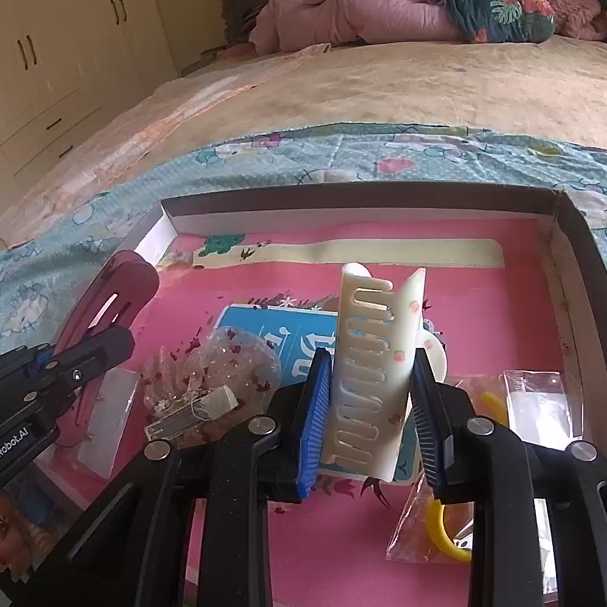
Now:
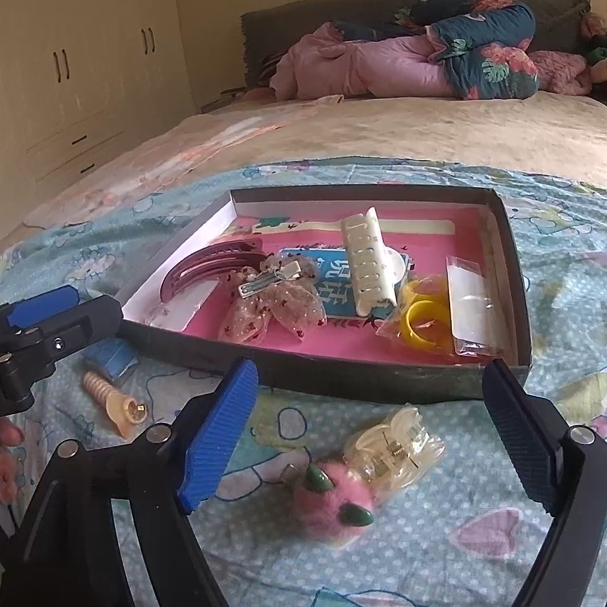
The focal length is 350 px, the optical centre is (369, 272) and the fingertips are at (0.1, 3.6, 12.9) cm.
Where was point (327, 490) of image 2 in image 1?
out of view
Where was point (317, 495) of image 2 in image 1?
out of view
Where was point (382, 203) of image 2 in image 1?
[388, 211]
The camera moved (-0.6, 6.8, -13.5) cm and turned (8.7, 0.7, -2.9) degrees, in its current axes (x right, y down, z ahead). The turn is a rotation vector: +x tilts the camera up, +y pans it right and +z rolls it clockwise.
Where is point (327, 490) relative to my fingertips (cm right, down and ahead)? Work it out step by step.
Same point in image 1: out of view, so can't triangulate
Depth ≈ 12.5 cm
Right of the camera ≈ -1.7 cm
Down from the camera ≈ 9.1 cm
Offset = (right, down, depth) - fingertips = (-1.7, 9.1, 12.5) - (0.1, 3.6, 12.9) = (-1.8, 5.5, -0.4) cm
Between the fingers? no
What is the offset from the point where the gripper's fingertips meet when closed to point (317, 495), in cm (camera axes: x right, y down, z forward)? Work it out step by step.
Same point in image 1: out of view, so can't triangulate
Depth ≈ 12.3 cm
Right of the camera ≈ -2.1 cm
Down from the camera ≈ 9.3 cm
Offset = (right, down, depth) - fingertips = (-2.1, 9.3, 12.3) - (0.1, 3.6, 12.9) = (-2.2, 5.7, -0.6) cm
Between the fingers? no
